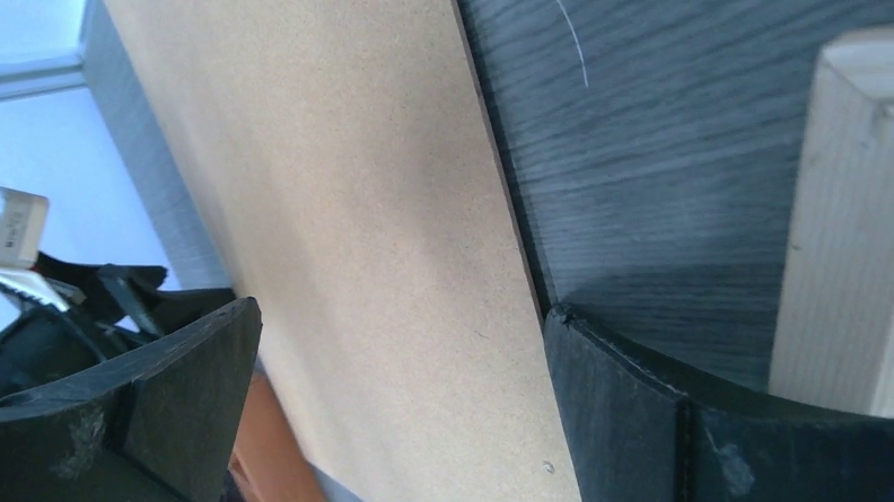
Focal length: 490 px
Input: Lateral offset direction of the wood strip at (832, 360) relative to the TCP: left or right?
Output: right
